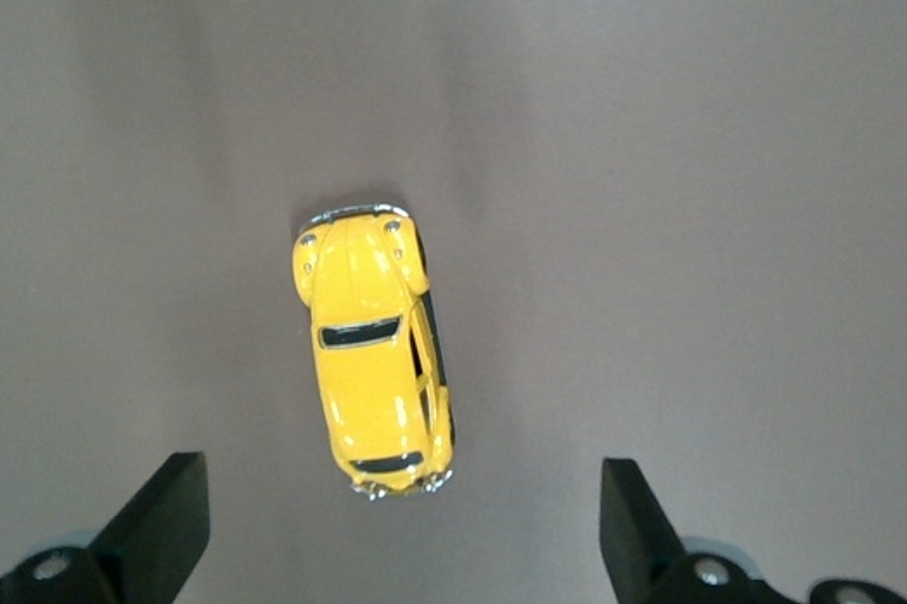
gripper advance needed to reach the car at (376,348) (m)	0.067
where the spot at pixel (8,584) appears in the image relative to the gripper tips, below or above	below
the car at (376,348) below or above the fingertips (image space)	above
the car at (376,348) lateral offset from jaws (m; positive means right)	-0.015
